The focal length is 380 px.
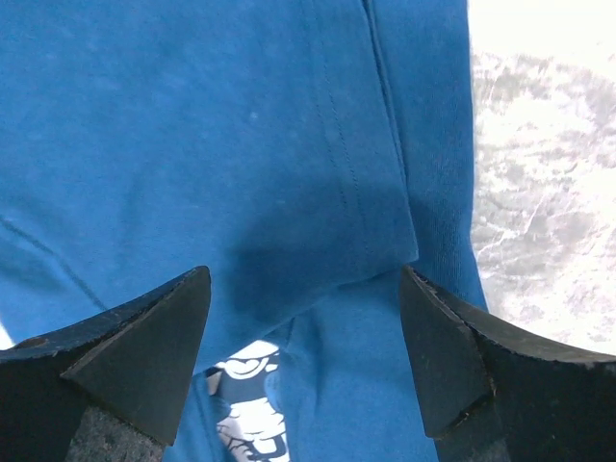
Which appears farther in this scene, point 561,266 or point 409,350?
point 561,266

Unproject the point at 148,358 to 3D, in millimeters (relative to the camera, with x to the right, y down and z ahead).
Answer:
(-43, 33, 96)

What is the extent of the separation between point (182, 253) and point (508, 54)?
0.510ft

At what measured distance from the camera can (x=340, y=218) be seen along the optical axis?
0.520 ft

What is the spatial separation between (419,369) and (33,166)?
0.575 ft

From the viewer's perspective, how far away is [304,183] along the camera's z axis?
0.517 feet

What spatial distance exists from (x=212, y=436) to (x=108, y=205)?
5.10 inches

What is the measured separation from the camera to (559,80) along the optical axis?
0.465 ft

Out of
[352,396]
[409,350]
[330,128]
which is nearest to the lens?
[409,350]

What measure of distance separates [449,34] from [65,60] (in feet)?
0.496

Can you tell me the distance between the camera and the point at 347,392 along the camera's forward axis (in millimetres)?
188

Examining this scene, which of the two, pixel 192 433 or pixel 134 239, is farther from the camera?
pixel 192 433

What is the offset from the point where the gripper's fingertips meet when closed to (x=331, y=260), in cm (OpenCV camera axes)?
(1.2, -0.5, 0.8)

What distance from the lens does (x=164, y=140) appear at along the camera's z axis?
0.159 meters

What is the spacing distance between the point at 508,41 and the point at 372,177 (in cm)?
7.0

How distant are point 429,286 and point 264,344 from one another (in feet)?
0.326

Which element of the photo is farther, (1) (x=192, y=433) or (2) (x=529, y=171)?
(1) (x=192, y=433)

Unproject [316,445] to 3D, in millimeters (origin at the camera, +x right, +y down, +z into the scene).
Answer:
(0, 115, 199)

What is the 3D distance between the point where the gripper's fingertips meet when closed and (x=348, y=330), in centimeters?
3.8

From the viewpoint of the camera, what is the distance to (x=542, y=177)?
0.505 ft

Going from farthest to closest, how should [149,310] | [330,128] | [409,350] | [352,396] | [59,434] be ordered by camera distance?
[352,396]
[330,128]
[409,350]
[149,310]
[59,434]

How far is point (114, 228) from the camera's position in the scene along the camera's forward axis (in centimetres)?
16.7

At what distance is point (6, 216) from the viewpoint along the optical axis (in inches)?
6.60

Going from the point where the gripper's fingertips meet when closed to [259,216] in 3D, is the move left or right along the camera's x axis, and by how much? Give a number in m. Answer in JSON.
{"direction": "left", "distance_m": 0.019}

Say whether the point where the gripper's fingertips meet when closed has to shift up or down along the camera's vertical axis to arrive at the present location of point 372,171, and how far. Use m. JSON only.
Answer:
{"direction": "up", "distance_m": 0.041}

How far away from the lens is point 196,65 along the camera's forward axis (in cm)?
14.9

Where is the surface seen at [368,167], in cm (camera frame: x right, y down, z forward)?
(2.1, -2.4, 15.2)
